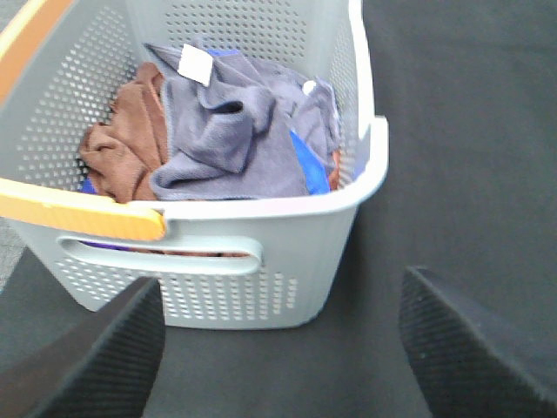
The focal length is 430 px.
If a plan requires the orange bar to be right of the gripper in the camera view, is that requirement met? no
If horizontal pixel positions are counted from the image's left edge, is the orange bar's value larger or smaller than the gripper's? smaller
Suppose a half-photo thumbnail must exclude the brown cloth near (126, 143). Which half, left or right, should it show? right
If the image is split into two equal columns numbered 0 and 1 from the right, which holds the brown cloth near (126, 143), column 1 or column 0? column 1
